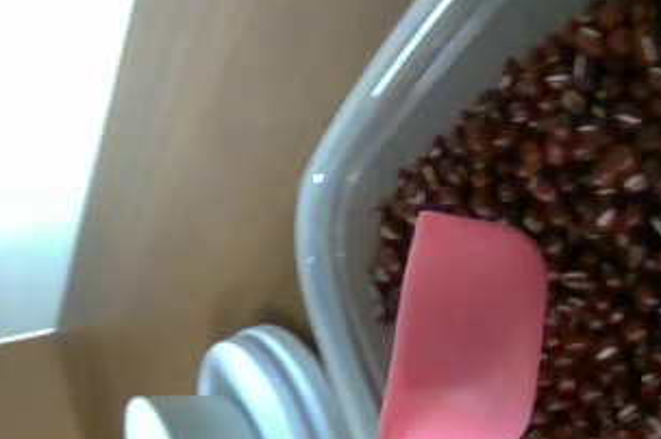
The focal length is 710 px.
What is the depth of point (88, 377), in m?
0.97
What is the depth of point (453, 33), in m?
0.15
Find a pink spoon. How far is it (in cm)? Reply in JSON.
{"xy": [472, 307], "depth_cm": 11.4}
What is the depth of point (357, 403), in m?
0.20
